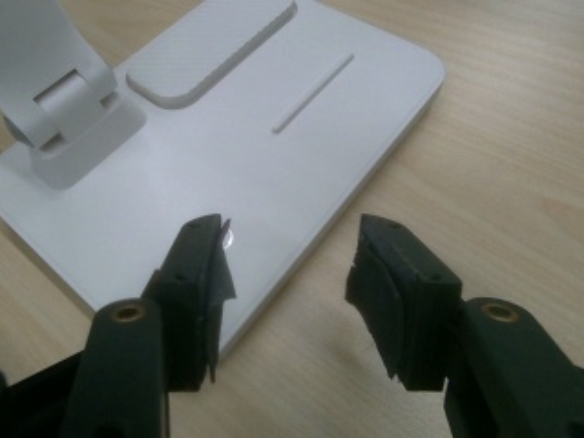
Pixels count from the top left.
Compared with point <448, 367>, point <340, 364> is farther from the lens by fifty-seven millimetres.
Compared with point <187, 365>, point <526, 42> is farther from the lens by one hundred thirty-seven millimetres.
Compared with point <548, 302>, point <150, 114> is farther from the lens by twenty-three millimetres.
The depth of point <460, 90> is one hundred eighty-nine millimetres.
